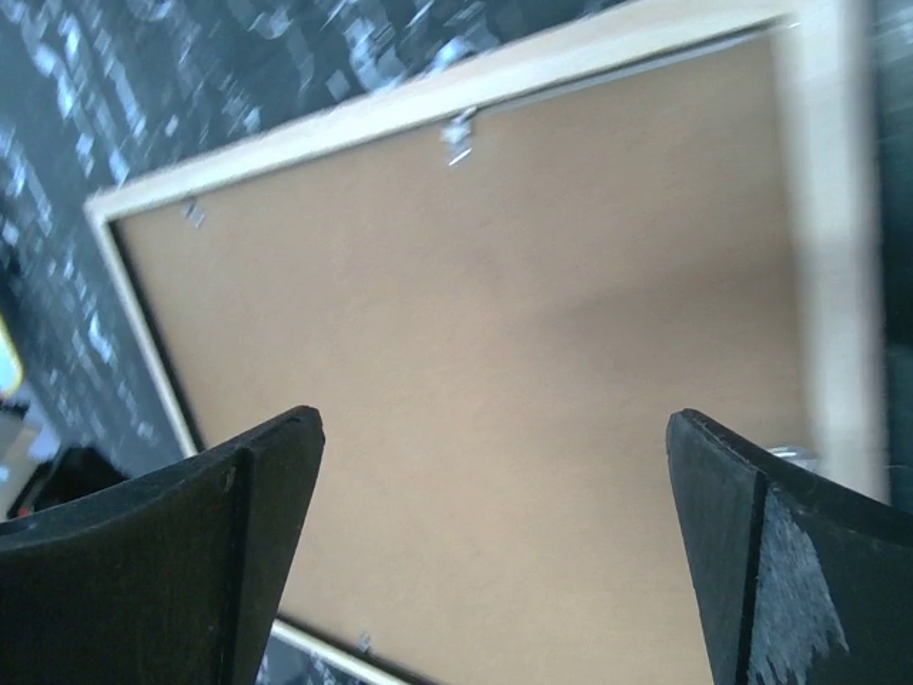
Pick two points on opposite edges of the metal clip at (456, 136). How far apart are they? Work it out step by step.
Real span ≈ 1.8 cm
Edge pixels: (453, 164), (459, 115)
Span in the image = √((459 − 453)² + (164 − 115)²) = 49 px
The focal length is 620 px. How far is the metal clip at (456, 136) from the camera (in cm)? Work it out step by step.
Distance = focal length × real span ÷ span in the image = 620 × 1.8 ÷ 49 = 22.8 cm
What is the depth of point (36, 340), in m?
0.608
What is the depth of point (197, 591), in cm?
9.1
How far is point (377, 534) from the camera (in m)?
0.366
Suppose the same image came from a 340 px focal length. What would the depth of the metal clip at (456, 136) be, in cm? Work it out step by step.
Distance = focal length × real span ÷ span in the image = 340 × 1.8 ÷ 49 = 12.5 cm
